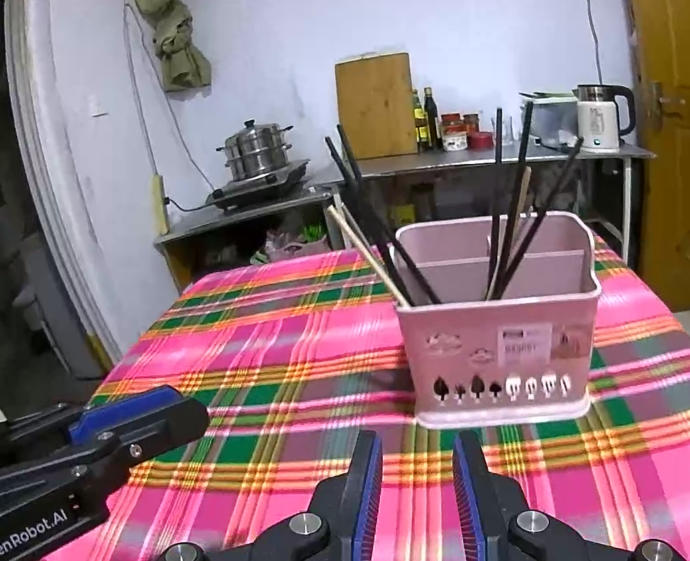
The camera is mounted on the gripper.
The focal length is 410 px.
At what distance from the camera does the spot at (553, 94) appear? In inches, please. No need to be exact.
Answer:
52 inches
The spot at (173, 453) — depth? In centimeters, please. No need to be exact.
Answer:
36 centimeters
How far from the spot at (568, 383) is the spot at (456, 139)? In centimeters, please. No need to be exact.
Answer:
143 centimeters
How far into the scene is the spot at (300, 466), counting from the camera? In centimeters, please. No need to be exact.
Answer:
31 centimeters
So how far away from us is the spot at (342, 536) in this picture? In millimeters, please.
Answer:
73 millimeters
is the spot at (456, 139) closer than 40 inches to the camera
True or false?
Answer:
False
